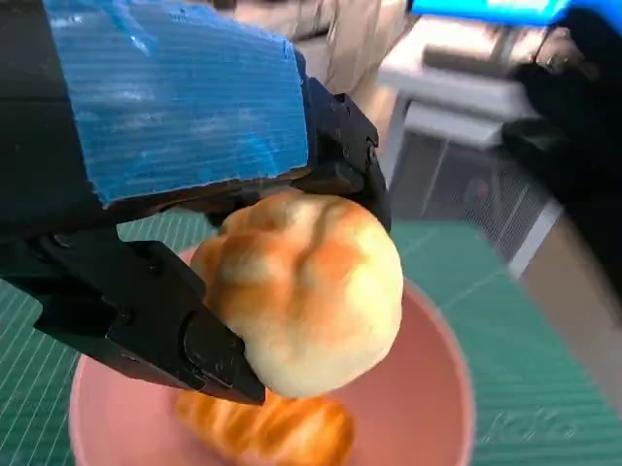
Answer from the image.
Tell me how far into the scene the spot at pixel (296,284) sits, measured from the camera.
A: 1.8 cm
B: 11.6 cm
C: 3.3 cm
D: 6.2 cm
B
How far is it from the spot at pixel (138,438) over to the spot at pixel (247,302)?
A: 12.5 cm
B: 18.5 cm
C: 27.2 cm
A
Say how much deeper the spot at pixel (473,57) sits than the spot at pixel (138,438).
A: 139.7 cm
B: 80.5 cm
B
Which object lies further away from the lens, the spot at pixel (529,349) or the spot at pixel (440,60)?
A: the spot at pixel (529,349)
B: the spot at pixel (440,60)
B
